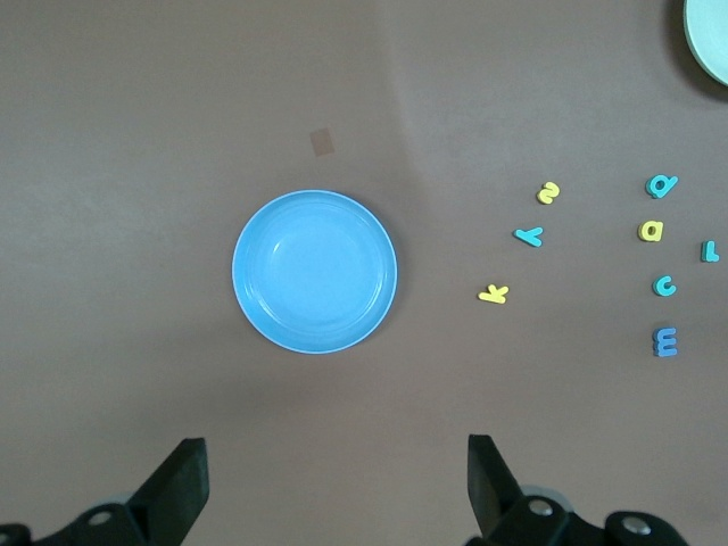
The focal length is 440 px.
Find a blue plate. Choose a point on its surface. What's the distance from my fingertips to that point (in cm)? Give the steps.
Where the fingertips would meet: at (339, 444), depth ≈ 16.4 cm
Blue plate: at (316, 270), depth ≈ 54.8 cm
Ahead = object depth - fingertip depth = 54.8 - 16.4 = 38.4 cm
Right of the fingertips ≈ -5.3 cm
Down from the fingertips ≈ -7.2 cm
Total distance = √(ahead² + right² + down²) = √(38.4² + (-5.3)² + (-7.2)²) = 39.4 cm
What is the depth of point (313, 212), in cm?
53.6
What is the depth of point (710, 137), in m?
0.53
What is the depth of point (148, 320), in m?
0.56
